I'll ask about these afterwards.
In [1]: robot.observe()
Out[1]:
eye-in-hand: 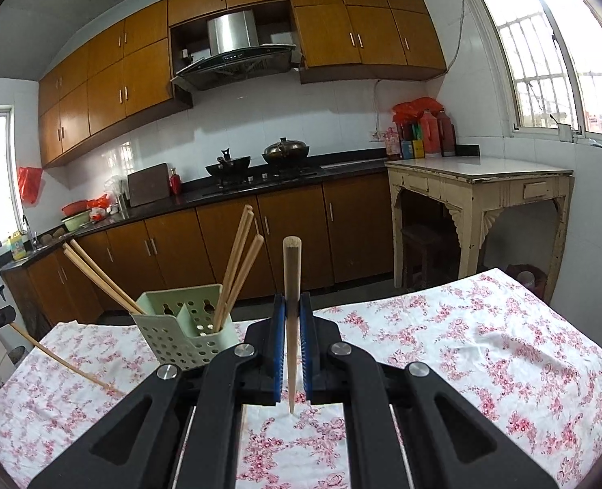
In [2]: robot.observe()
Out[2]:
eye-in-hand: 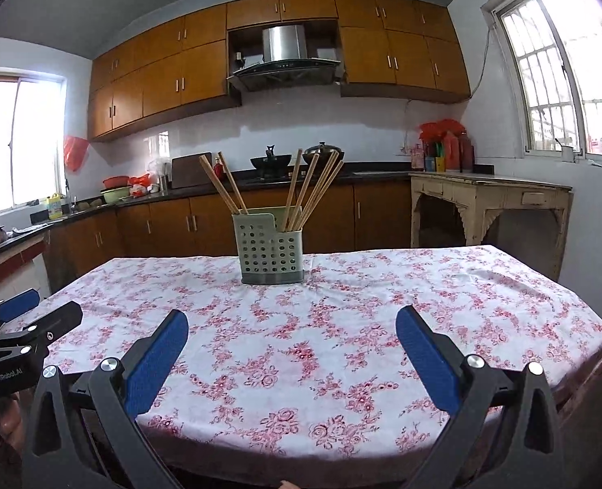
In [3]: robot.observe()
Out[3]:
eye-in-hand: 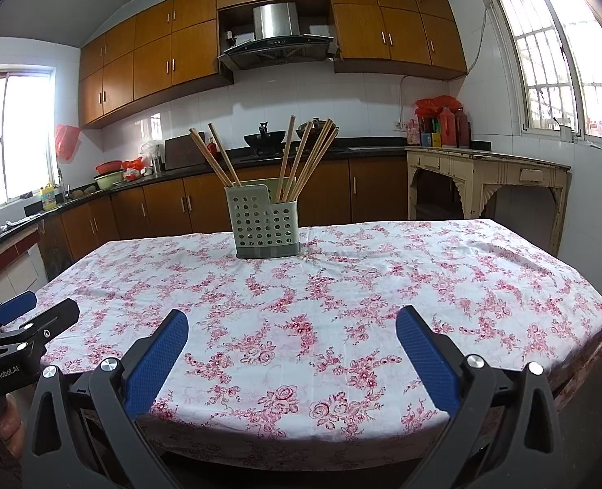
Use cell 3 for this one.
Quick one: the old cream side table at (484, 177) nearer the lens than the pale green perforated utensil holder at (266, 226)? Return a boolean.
False
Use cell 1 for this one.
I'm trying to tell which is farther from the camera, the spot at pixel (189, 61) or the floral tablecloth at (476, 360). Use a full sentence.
Between the spot at pixel (189, 61) and the floral tablecloth at (476, 360), the greater distance from the camera belongs to the spot at pixel (189, 61).
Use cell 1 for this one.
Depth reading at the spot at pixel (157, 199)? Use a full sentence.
The camera sees the spot at pixel (157, 199) at a depth of 6.0 feet.
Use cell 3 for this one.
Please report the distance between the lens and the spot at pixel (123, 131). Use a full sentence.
Judging by eye, the spot at pixel (123, 131) is 6.4 feet from the camera.
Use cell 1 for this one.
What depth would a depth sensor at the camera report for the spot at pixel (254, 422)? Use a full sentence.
From the lens, the spot at pixel (254, 422) is about 0.8 feet away.
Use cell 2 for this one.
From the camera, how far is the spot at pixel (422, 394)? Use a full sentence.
The depth at the spot at pixel (422, 394) is 0.7 feet.
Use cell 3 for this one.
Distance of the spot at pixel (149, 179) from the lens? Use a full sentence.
The camera sees the spot at pixel (149, 179) at a depth of 5.2 feet.
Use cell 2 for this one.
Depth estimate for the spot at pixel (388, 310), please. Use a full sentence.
The spot at pixel (388, 310) lies at roughly 1.2 feet from the camera.
